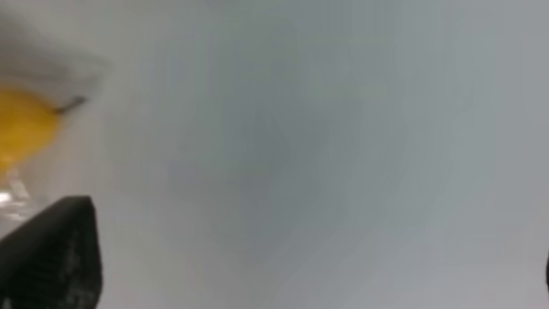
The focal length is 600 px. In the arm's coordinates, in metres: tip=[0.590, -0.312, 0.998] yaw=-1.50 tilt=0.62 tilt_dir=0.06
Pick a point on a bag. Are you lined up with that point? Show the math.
Bag: at (22, 131)
Where the gripper would land if lowered straight down: (306, 227)
Error right in the picture ≈ -0.169 m
Error up in the picture ≈ 0.057 m
Picture right, in the arm's axes = (cos(yaw), sin(yaw)) = (cos(-1.50), sin(-1.50)) = (0.071, -0.997)
Picture up, in the arm's axes = (-sin(yaw), cos(yaw)) = (0.997, 0.071)
Move = error right × picture right + error up × picture up = -0.169 × (0.071, -0.997) + 0.057 × (0.997, 0.071) = (0.045, 0.173) m
Goal = tip + move = (0.590, -0.312) + (0.045, 0.173) = (0.635, -0.139) m
Distance to move = √(0.045² + 0.173²) = 0.179 m
Lined up (within 0.02 m)? 0.179 ≥ 0.02, so no
